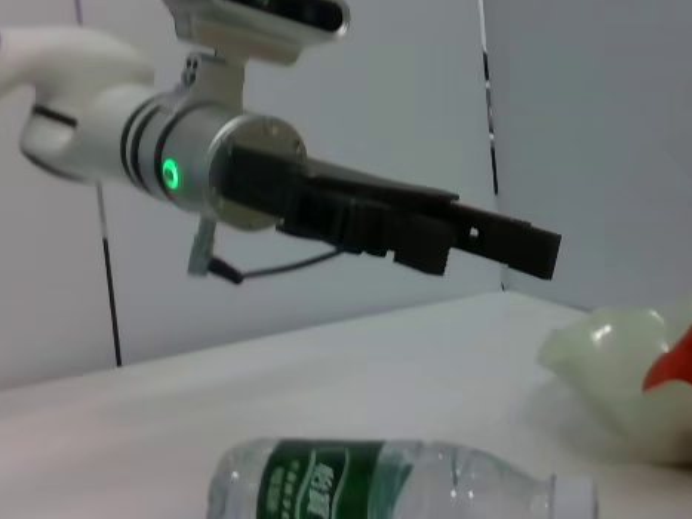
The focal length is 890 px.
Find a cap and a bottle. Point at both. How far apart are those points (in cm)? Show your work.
Cap: pixel (574, 493), depth ≈ 38.9 cm
Bottle: pixel (268, 478), depth ≈ 41.0 cm
Gap in the image plane ≈ 13.5 cm
Depth gap = 41.0 − 38.9 = 2.1 cm
Distance = √(gap in the image plane² + depth gap²) = √(13.5² + 2.1²) = 13.7 cm
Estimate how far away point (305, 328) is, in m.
0.898
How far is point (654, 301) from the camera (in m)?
0.775
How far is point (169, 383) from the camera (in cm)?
75.4
